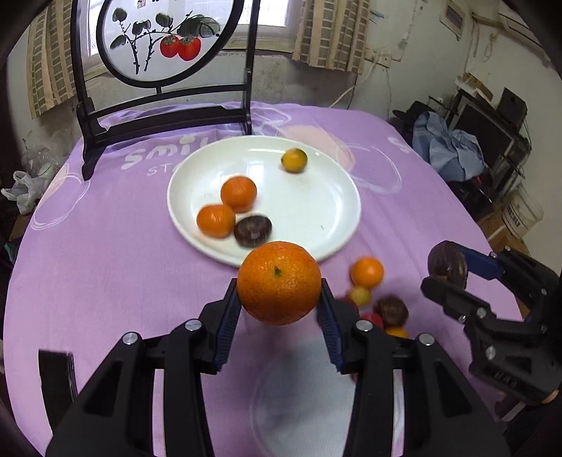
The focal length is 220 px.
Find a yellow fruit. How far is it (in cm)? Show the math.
Pixel: (293, 161)
Edges: (284, 153), (304, 167)
Apparent size = sqrt((304 - 284)^2 + (167 - 153)^2) = 24 px
Physical size ≈ 3.8 cm
Depth = focal length * physical size / apparent size = 220 * 3.8 / 24 = 34.8 cm
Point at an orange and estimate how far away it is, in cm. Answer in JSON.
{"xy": [280, 278], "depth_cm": 9.6}
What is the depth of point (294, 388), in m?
0.160
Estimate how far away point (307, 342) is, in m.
0.189
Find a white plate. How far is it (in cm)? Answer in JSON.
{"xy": [313, 208], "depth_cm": 29.4}
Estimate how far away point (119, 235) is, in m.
0.229
